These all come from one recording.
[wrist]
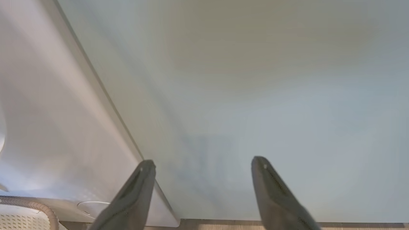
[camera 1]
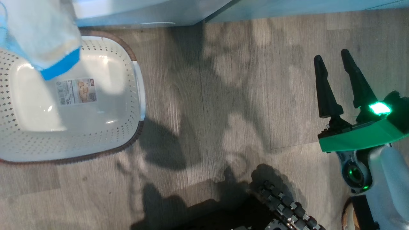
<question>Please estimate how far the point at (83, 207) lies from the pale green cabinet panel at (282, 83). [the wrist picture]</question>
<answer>Around 0.376 metres.</answer>
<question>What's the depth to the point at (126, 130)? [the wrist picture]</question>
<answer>0.224 metres, roughly.</answer>
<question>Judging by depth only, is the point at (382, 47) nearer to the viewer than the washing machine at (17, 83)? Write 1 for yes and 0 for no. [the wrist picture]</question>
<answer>1</answer>
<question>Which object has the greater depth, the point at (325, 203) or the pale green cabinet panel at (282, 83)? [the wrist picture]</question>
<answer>The point at (325, 203), by depth.</answer>
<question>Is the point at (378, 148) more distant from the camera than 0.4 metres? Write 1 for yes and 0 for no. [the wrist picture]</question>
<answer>0</answer>
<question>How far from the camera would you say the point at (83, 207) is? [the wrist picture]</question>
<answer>The depth is 0.375 metres.</answer>
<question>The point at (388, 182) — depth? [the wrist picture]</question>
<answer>Somewhere near 0.254 metres.</answer>
